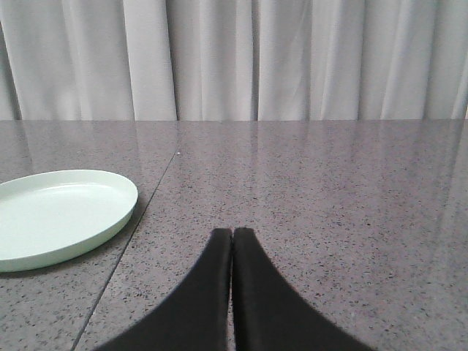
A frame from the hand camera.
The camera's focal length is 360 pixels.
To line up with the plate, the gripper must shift left.
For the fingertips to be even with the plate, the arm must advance two hundred thirty-eight millimetres.
